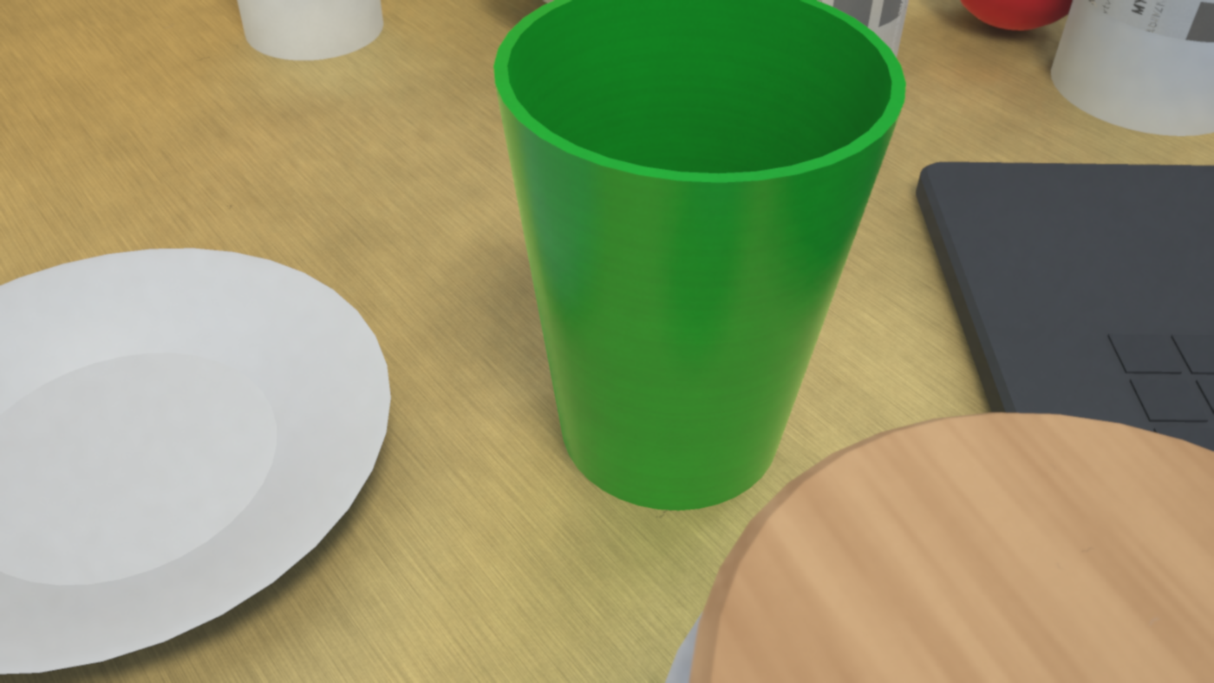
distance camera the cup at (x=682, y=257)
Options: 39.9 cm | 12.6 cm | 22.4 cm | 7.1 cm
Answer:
22.4 cm
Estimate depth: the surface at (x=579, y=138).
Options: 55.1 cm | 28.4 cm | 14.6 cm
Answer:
28.4 cm
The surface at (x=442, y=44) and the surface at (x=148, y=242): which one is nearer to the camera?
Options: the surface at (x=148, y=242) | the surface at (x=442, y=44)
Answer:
the surface at (x=148, y=242)
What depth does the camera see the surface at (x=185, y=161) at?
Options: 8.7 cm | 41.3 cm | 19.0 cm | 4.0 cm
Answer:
41.3 cm
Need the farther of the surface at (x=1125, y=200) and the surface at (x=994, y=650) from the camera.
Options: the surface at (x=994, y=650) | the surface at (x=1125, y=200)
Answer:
the surface at (x=1125, y=200)
